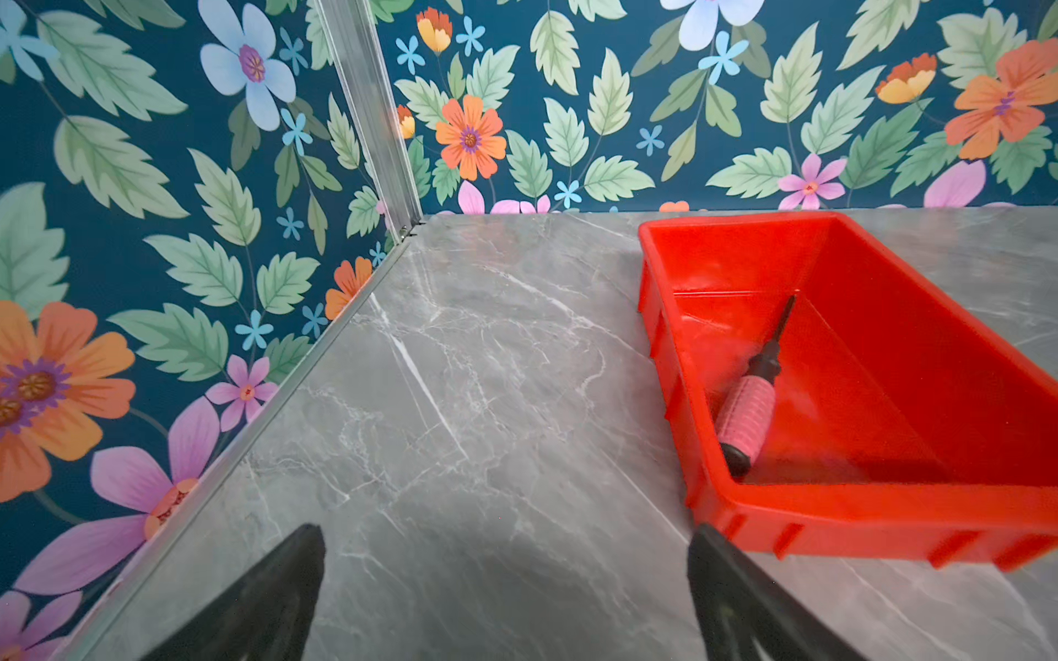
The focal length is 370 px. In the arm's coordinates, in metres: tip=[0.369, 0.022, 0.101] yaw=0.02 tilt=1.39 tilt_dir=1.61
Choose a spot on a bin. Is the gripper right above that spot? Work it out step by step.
Bin: at (858, 515)
Spot straight below the gripper: (539, 650)
Gap right in the picture ≈ 0.114 m
Gap up in the picture ≈ 0.020 m
Picture right, in the arm's axes = (cos(yaw), sin(yaw)) = (cos(0.02), sin(0.02)) = (1.000, 0.020)
Picture up, in the arm's axes = (-sin(yaw), cos(yaw)) = (-0.020, 1.000)
Move = gap right × picture right + gap up × picture up = 0.114 × (1.000, 0.020) + 0.020 × (-0.020, 1.000) = (0.114, 0.022) m
Target = tip + move = (0.369, 0.022) + (0.114, 0.022) = (0.483, 0.044) m
Distance to move = √(0.114² + 0.022²) = 0.116 m
Lined up (within 0.02 m)? 0.116 ≥ 0.02, so no
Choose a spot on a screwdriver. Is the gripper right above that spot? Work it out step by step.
Screwdriver: at (745, 409)
Spot straight below the gripper: (539, 650)
Gap right in the picture ≈ 0.116 m
Gap up in the picture ≈ 0.087 m
Picture right, in the arm's axes = (cos(yaw), sin(yaw)) = (cos(0.02), sin(0.02)) = (1.000, 0.020)
Picture up, in the arm's axes = (-sin(yaw), cos(yaw)) = (-0.020, 1.000)
Move = gap right × picture right + gap up × picture up = 0.116 × (1.000, 0.020) + 0.087 × (-0.020, 1.000) = (0.114, 0.089) m
Target = tip + move = (0.369, 0.022) + (0.114, 0.089) = (0.483, 0.111) m
Distance to move = √(0.114² + 0.089²) = 0.145 m
Lined up (within 0.02 m)? 0.145 ≥ 0.02, so no
